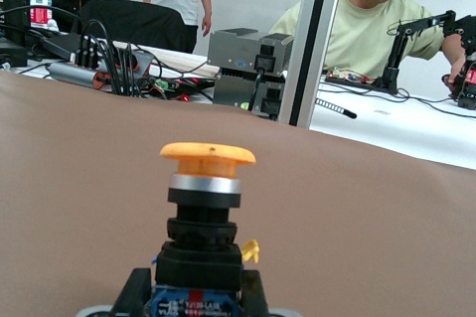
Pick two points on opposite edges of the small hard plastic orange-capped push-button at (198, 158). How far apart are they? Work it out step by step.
Actual size: about 3.1 cm
Endpoints: (167, 157), (253, 162)
Size in the image = sqrt((253 - 167)^2 + (162 - 157)^2) = 86 px
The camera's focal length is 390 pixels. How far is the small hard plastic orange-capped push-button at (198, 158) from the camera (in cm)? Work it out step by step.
Distance = focal length * actual size / size in the image = 390 * 3.1 / 86 = 14.1 cm
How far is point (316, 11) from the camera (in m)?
0.43
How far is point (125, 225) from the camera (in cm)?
26.1
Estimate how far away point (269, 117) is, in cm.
56.4
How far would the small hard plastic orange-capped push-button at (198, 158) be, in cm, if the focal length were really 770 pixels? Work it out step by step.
Distance = focal length * actual size / size in the image = 770 * 3.1 / 86 = 27.8 cm
